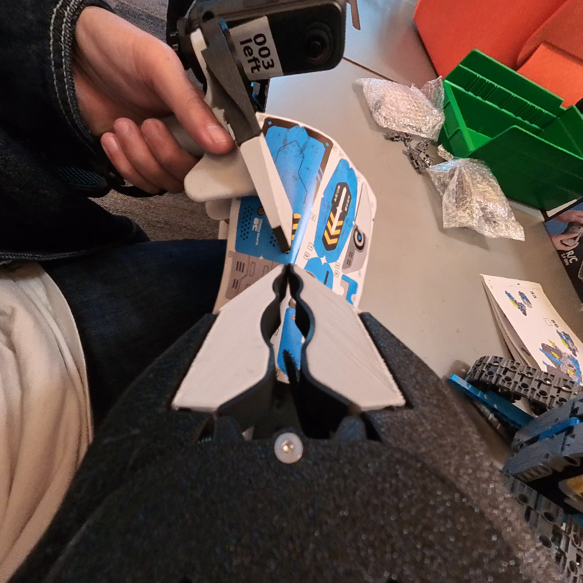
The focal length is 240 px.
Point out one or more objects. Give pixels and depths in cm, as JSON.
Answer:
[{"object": "gray worktable", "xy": [419, 252], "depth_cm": 33.5}]

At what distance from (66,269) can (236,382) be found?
29.5cm

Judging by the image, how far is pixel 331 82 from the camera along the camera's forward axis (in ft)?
1.417

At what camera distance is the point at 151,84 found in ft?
0.496

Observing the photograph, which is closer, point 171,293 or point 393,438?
point 393,438

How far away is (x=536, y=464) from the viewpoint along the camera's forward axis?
0.556 feet

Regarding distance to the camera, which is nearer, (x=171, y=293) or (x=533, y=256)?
(x=171, y=293)

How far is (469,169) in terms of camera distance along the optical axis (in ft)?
1.228

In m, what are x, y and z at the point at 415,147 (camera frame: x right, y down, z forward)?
(0.222, -0.257, 0.437)

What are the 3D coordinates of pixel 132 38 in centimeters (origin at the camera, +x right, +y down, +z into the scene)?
(-9.3, -14.9, 14.4)

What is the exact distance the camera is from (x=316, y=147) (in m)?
0.159

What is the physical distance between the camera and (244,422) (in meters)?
0.071

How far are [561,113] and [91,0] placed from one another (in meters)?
0.804

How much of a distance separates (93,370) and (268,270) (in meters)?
0.199

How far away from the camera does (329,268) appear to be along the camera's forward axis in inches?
6.96

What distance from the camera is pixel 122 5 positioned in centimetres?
137.0

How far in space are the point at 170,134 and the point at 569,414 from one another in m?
0.340

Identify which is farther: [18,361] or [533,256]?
[533,256]
